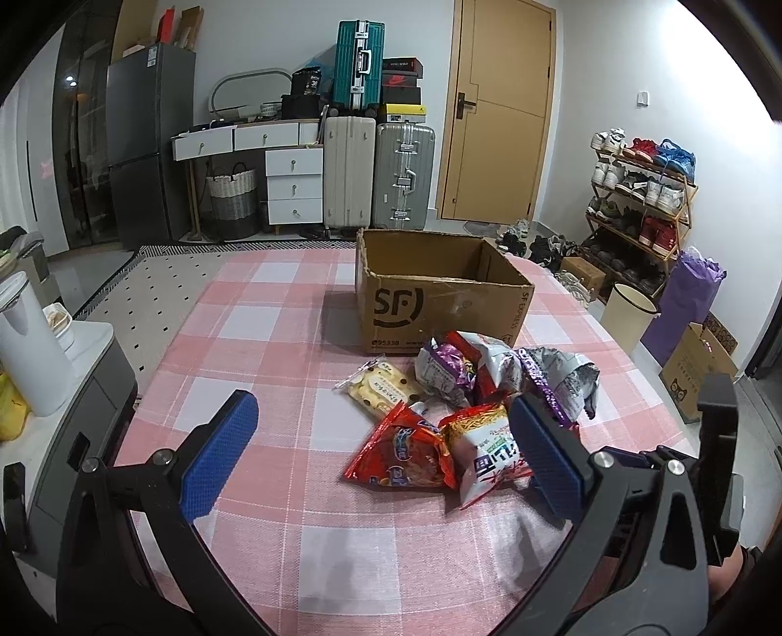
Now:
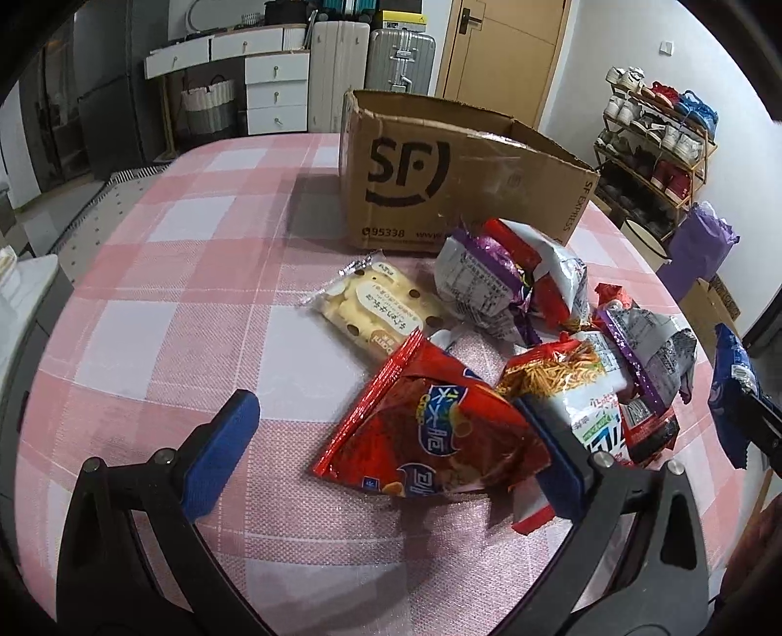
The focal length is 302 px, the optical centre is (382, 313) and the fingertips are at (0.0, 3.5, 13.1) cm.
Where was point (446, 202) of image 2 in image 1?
[423, 322]
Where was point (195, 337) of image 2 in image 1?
[267, 405]
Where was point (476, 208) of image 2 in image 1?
[444, 323]
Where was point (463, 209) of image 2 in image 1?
[434, 325]
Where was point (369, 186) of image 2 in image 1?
[375, 316]
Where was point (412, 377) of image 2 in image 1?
[394, 426]
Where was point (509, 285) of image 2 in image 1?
[453, 375]
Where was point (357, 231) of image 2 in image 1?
[369, 342]
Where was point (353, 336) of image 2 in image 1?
[367, 406]
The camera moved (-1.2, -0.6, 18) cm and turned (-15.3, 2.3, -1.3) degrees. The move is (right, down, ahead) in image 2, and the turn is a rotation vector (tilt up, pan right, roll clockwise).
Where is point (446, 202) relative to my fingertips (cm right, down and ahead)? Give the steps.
In image 1: (423, 322)
Lens distortion: too large to triangulate
Estimated depth ~ 22.4 cm
Right of the camera ~ 5.1 cm
Down from the camera ~ -8.8 cm
From the fingertips = (right, down, depth) - fingertips = (5.1, -8.8, 22.4) - (0.0, 3.5, 13.1) = (5.1, -12.3, 9.3) cm
Between the fingers? no
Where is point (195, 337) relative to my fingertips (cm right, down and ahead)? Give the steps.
In image 1: (267, 405)
Lens distortion: too large to triangulate
Estimated depth ~ 17.6 cm
Right of the camera ~ -12.7 cm
Down from the camera ~ 1.6 cm
From the fingertips = (right, down, depth) - fingertips = (-12.7, 1.6, 17.6) - (0.0, 3.5, 13.1) = (-12.7, -1.9, 4.5) cm
Between the fingers? no
